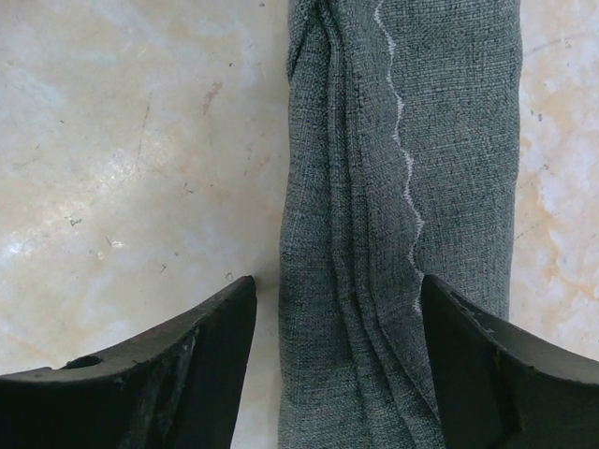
Prompt: What is the Euclidean distance from the gripper fingertips to the cloth at (404, 65)? Reply in plain English.
Response: roughly 7.9 centimetres

